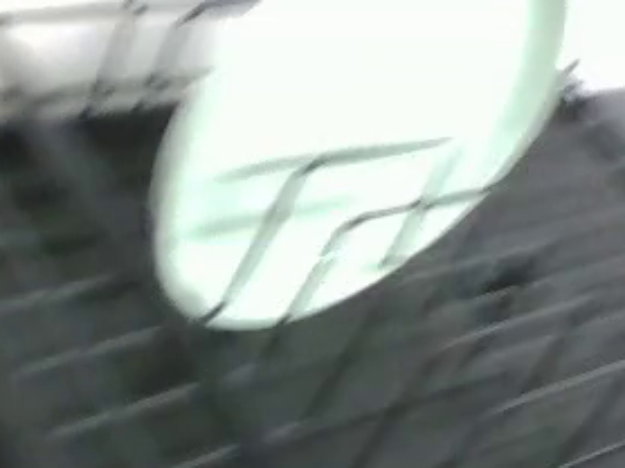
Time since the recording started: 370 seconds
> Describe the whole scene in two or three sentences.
A bright, pale object with a rounded edge sits among crossing dark wires that look like a rack. The background is mostly dark grey, with brighter areas along the top. The picture is blurry and the pale object is overexposed.
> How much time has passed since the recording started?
370 seconds have passed since the recording started.
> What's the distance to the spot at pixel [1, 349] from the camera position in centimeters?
53.1 cm
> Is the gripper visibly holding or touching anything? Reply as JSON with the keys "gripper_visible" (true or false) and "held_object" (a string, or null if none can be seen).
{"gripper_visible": false, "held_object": null}
